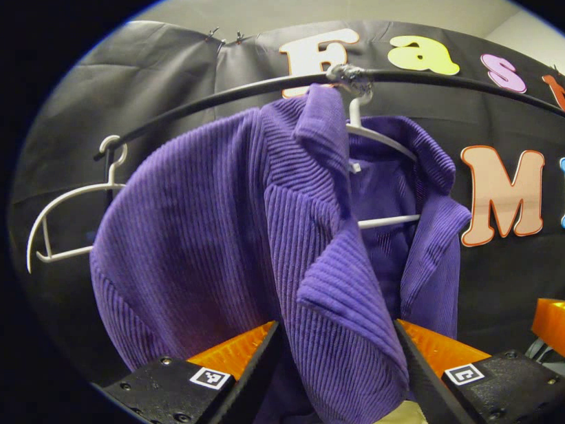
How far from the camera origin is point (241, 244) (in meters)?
0.122

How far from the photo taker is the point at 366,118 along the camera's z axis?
0.623 feet

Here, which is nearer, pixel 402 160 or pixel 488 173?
pixel 402 160

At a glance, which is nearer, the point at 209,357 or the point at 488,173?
the point at 209,357

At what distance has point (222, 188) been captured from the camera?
4.73 inches

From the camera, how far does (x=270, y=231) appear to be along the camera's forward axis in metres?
0.117

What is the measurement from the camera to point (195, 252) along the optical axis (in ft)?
0.376

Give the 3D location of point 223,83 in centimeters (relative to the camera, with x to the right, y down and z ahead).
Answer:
(-24.2, -51.2, 64.3)

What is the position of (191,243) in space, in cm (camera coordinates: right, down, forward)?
(-5.1, 1.8, 11.4)

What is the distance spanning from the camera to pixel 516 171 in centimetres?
31.1

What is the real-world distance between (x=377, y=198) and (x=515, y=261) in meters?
0.569

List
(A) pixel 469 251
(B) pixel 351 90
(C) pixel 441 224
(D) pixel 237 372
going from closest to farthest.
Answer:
(D) pixel 237 372
(C) pixel 441 224
(B) pixel 351 90
(A) pixel 469 251

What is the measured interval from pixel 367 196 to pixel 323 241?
121 millimetres

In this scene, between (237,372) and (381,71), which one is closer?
(237,372)

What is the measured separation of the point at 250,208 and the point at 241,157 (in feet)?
0.111

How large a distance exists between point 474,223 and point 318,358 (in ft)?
1.718

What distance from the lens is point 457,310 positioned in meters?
0.408

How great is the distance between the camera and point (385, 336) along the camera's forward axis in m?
0.075

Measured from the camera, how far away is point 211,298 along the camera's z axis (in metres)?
0.119

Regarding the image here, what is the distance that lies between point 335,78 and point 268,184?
0.481ft

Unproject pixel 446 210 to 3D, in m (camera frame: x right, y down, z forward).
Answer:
(0.142, -0.004, 0.154)

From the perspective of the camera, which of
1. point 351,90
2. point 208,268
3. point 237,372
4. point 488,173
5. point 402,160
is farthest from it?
point 488,173

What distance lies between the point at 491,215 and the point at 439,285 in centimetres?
38.0
